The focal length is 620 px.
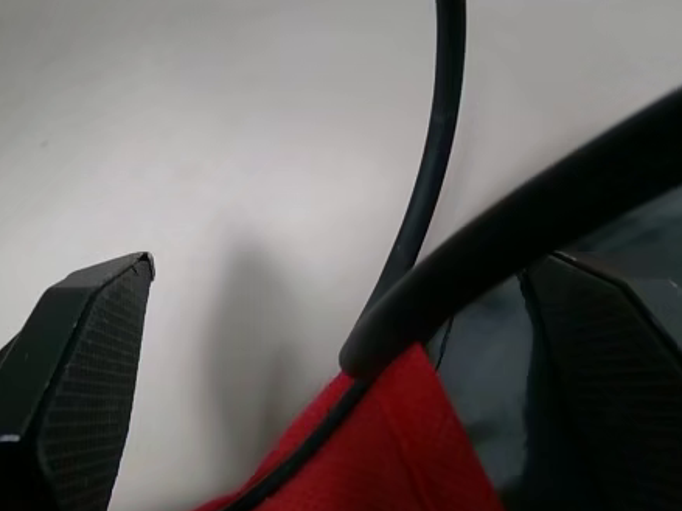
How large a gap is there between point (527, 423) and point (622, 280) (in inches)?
1.16

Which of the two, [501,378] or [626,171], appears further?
[501,378]

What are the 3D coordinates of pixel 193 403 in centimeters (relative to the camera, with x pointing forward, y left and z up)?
(10.9, 2.6, -2.6)

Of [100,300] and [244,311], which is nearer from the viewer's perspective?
[100,300]

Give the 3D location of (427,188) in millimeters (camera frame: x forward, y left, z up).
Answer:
(112, -15, 12)

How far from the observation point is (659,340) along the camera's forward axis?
0.07 m

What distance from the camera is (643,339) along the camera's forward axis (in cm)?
7.4

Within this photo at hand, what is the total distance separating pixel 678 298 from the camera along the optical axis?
77mm

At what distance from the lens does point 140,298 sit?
0.09m

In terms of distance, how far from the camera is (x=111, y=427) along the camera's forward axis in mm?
77

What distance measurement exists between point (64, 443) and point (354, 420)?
1.73 inches

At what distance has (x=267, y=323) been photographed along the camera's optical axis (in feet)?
0.37

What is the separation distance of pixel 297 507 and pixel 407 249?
47 millimetres

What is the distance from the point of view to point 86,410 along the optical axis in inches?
2.67

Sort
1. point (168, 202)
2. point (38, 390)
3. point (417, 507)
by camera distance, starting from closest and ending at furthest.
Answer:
point (38, 390)
point (417, 507)
point (168, 202)

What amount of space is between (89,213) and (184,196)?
0.02 metres

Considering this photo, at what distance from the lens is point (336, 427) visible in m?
0.09

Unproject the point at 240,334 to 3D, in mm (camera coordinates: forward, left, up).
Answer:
(114, 19, -15)

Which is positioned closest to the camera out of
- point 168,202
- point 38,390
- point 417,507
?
point 38,390

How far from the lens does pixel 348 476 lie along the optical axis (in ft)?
0.30

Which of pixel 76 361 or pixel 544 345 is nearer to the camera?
pixel 76 361

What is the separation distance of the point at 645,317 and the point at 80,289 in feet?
0.22
